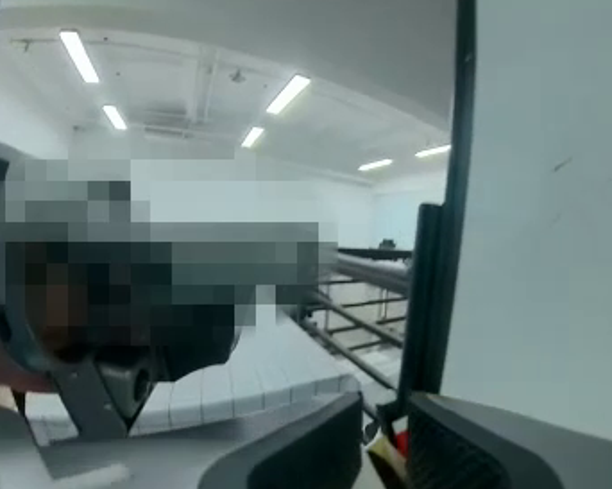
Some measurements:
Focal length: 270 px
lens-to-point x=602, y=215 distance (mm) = 78
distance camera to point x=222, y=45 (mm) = 1548
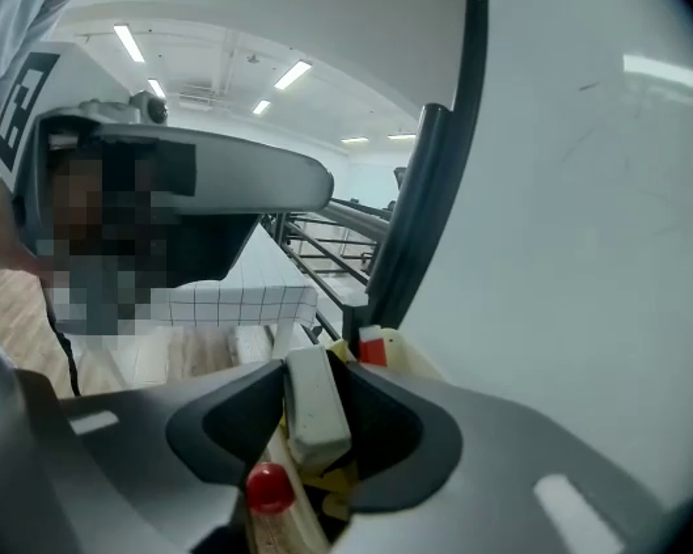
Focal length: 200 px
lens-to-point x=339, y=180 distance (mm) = 5534
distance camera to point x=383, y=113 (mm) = 3637
